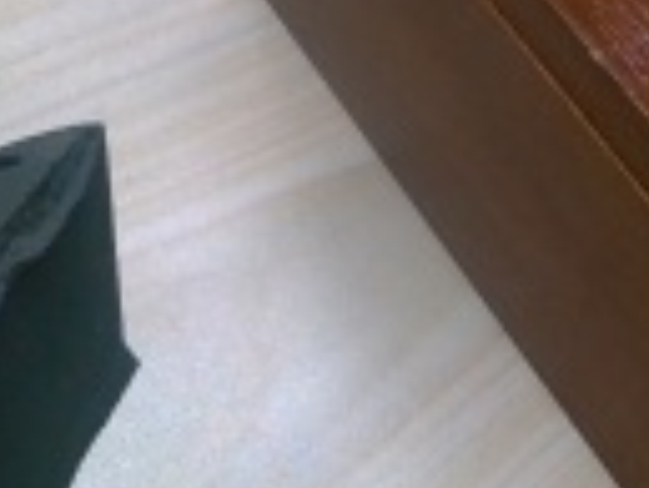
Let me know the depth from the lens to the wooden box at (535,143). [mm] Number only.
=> 161
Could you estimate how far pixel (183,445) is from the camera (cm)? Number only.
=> 16.8
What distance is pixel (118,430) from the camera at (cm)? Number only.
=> 16.8
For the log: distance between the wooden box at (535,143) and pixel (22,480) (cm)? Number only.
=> 10.3
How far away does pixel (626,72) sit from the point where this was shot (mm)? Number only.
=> 145
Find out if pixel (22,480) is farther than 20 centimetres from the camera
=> nope
